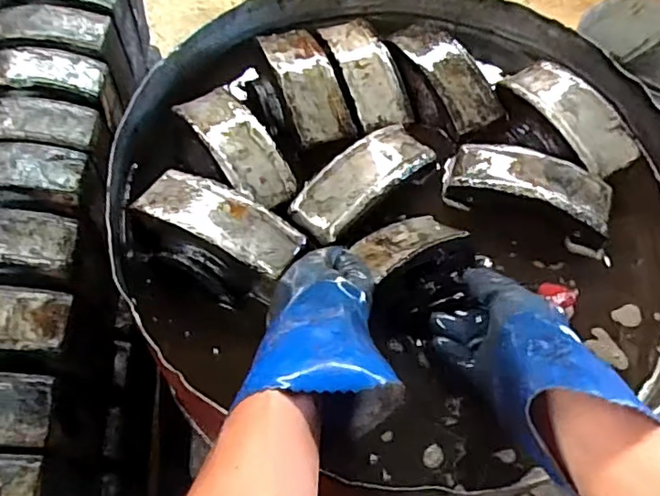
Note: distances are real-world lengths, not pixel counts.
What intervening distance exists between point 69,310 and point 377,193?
0.312 m

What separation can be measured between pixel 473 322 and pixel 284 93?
0.299m

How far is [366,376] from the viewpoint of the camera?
0.358m

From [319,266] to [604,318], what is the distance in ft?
0.901

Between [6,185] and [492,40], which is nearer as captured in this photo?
[6,185]

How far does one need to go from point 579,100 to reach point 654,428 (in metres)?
0.374

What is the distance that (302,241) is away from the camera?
0.546 meters

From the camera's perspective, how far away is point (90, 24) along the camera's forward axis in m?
0.723

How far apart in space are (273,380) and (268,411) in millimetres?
24

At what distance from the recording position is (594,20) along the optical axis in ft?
3.524

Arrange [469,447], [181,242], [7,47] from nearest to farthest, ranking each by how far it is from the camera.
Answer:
[469,447] → [181,242] → [7,47]

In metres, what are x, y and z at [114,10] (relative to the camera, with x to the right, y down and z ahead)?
(-0.282, -0.311, 0.766)

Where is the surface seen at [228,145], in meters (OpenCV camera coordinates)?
(-0.099, -0.100, 0.573)

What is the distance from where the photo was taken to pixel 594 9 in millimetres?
1067

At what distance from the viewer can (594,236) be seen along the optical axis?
558mm

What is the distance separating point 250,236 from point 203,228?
4.2 cm

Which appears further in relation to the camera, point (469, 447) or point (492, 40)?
point (492, 40)

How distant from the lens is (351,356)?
0.368 metres

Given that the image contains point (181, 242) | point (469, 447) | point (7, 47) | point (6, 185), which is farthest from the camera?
point (7, 47)

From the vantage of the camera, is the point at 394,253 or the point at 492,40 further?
the point at 492,40

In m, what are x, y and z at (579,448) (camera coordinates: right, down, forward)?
(0.151, 0.122, 0.355)

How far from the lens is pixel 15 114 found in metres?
0.644

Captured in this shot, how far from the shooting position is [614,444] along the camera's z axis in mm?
347
